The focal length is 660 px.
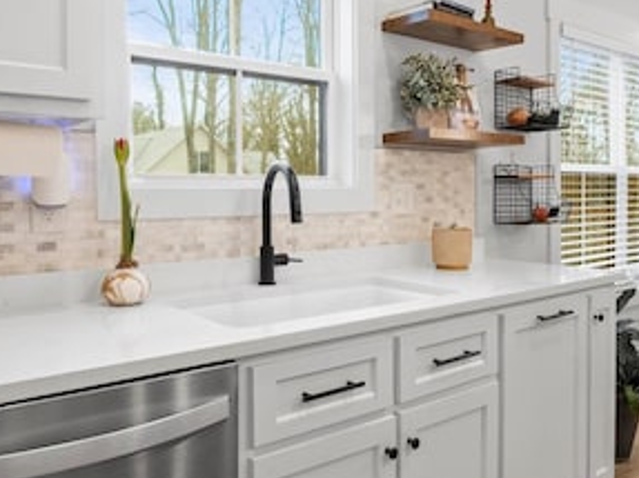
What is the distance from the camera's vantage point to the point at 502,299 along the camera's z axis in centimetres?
198

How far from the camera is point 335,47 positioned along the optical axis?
2427 millimetres

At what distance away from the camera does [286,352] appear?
144 cm

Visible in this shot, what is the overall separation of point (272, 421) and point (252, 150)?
3.56 feet

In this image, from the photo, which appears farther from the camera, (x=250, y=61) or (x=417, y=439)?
(x=250, y=61)

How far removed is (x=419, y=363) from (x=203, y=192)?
0.82 meters

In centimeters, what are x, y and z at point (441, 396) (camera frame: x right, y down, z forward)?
(33, 42, 182)

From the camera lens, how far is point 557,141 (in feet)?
10.9

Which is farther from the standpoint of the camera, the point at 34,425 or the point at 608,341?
the point at 608,341

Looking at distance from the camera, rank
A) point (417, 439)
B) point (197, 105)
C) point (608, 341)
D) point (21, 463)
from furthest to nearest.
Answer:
point (608, 341)
point (197, 105)
point (417, 439)
point (21, 463)

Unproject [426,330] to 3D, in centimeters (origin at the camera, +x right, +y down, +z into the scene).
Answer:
(28, 24, 176)

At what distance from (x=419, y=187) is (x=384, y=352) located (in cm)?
114

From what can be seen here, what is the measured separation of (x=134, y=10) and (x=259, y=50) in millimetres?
467

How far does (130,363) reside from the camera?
118cm

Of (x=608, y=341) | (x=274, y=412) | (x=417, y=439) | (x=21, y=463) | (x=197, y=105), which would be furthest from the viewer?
(x=608, y=341)

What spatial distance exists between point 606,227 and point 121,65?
3.03 m

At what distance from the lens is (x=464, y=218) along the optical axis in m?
2.85

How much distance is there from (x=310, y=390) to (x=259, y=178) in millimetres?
917

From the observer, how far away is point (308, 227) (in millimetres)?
2283

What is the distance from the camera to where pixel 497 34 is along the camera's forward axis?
263 centimetres

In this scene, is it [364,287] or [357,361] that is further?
[364,287]

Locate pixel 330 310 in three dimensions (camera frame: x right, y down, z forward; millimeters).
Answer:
(31, 220, 2083)

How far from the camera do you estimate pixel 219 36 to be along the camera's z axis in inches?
84.8
